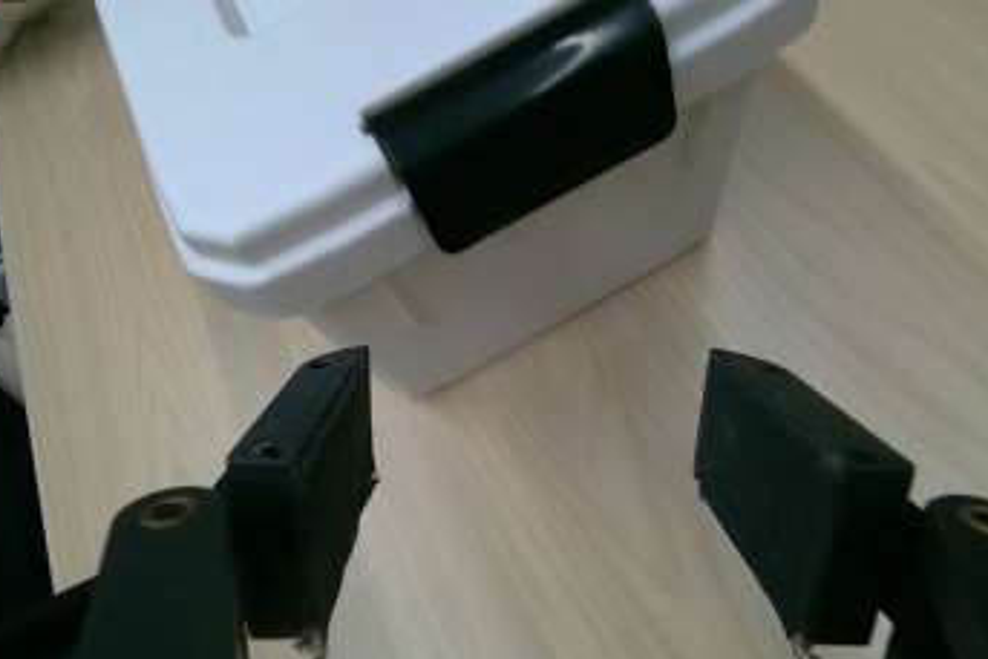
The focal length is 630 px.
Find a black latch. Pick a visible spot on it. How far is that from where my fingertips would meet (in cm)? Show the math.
Where the fingertips would meet: pixel (524, 381), depth ~ 11.2 cm
Black latch: pixel (554, 107), depth ~ 13.9 cm
Forward = object depth - fingertip depth = 13.9 - 11.2 = 2.7 cm
Right of the fingertips ~ 0.9 cm
Down from the fingertips ~ -5.9 cm
Total distance = sqrt(forward**2 + right**2 + down**2) = sqrt(2.7**2 + 0.9**2 + (-5.9)**2) = 6.6 cm
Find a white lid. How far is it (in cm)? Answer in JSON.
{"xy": [252, 76], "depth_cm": 15.6}
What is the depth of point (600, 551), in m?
0.23
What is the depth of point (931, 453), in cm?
22.4
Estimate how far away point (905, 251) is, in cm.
25.3
